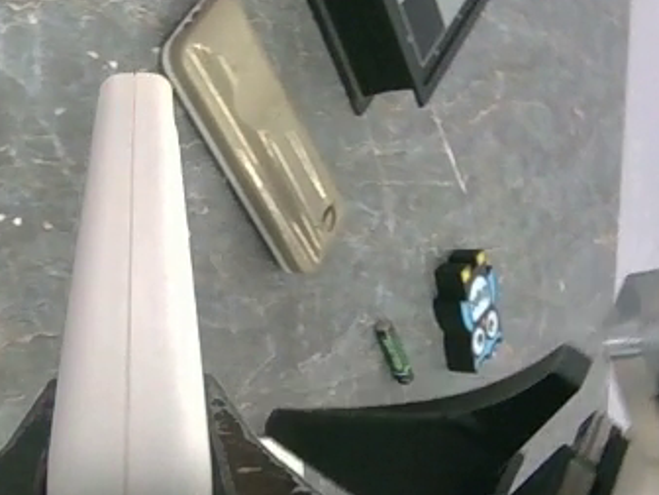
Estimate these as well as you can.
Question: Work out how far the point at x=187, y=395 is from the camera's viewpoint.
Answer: About 0.094 m.

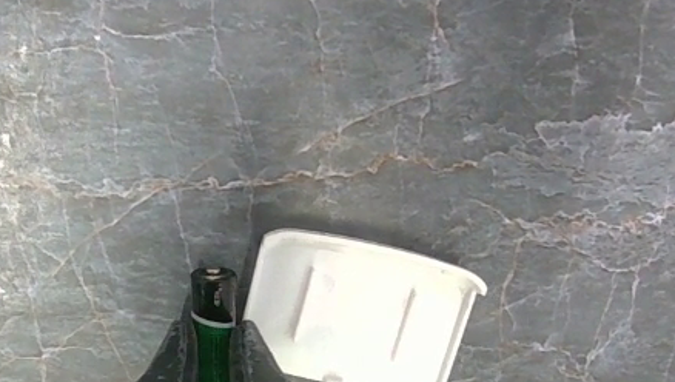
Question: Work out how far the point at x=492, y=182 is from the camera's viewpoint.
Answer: About 0.154 m.

